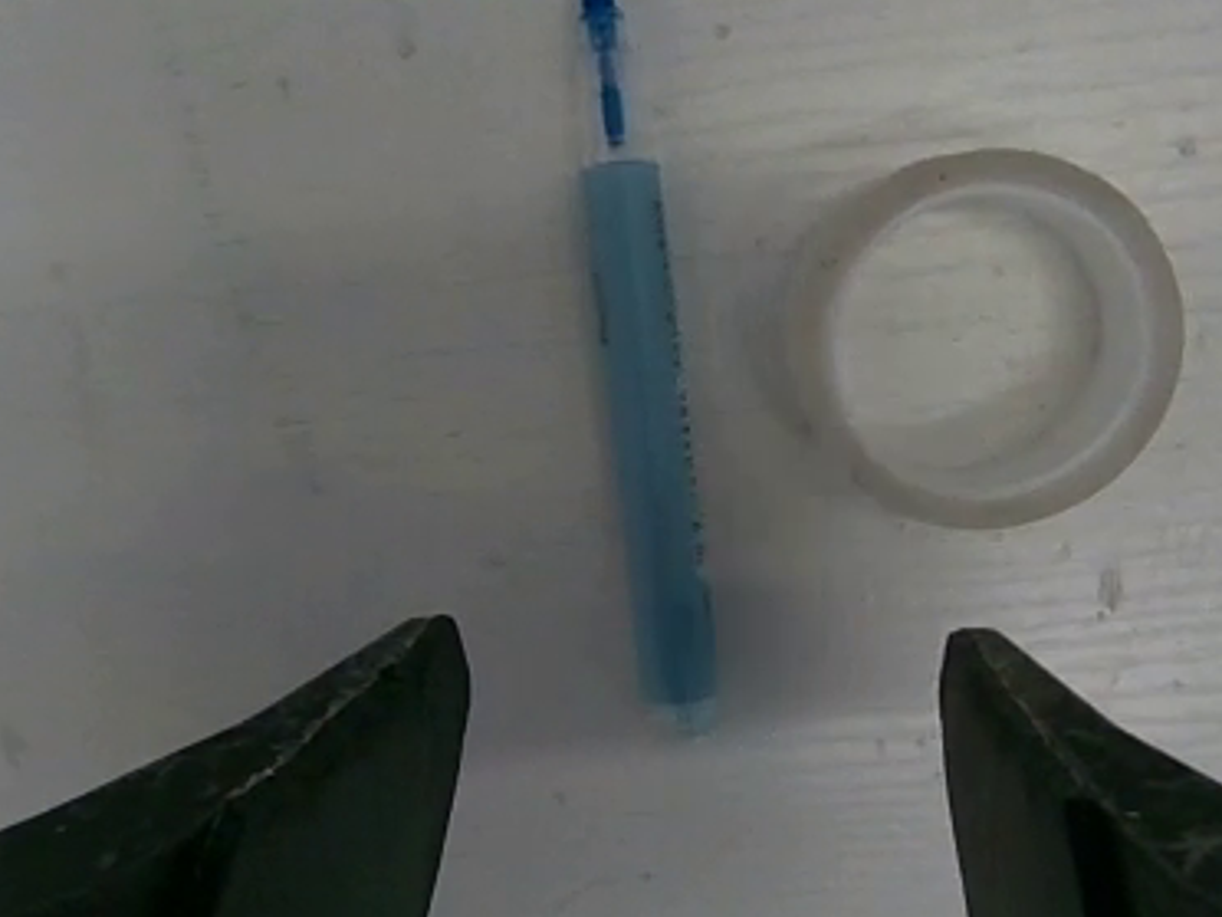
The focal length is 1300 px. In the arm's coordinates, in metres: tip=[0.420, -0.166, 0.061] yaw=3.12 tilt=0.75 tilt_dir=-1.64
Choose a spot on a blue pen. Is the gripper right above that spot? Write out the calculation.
Blue pen: at (625, 208)
Going straight down, the gripper lands at: (697, 590)
Offset right in the picture: about -0.010 m
Offset up in the picture: about 0.054 m
Picture right, in the arm's axes = (cos(yaw), sin(yaw)) = (cos(3.12), sin(3.12)) = (-1.000, 0.022)
Picture up, in the arm's axes = (-sin(yaw), cos(yaw)) = (-0.022, -1.000)
Move = offset right * picture right + offset up * picture up = -0.010 * (-1.000, 0.022) + 0.054 * (-0.022, -1.000) = (0.009, -0.054) m
New position = tip + move = (0.420, -0.166) + (0.009, -0.054) = (0.429, -0.220) m
Length of the move = sqrt(0.009^2 + (-0.054)^2) = 0.055 m
Lined up (within 0.02 m)? 0.055 >= 0.02, so no
